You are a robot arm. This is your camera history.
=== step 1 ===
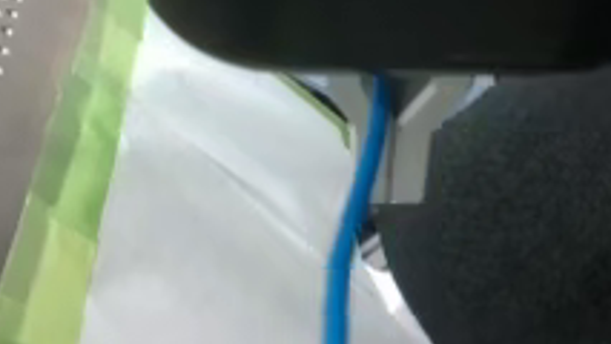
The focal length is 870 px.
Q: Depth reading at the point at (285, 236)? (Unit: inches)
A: 24.3 inches
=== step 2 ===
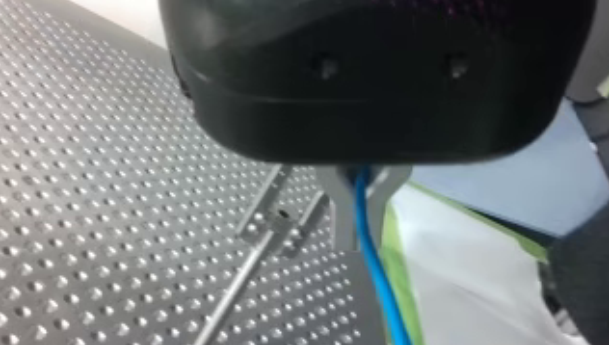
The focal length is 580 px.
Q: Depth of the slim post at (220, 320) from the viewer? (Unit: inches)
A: 11.8 inches
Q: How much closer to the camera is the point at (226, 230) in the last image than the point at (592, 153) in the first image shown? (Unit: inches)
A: 8.1 inches
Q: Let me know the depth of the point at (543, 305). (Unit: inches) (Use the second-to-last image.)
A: 25.8 inches
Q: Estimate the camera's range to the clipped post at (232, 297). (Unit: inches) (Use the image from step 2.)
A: 11.6 inches
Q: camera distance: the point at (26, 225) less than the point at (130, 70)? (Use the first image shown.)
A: yes
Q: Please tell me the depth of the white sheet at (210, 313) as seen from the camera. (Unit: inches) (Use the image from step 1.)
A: 18.7 inches
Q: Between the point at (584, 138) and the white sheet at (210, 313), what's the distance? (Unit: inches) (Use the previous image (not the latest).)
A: 13.9 inches
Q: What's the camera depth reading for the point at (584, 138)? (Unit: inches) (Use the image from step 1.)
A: 26.7 inches
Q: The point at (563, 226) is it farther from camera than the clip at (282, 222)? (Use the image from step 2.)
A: yes
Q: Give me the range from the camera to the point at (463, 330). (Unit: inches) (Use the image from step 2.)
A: 21.4 inches
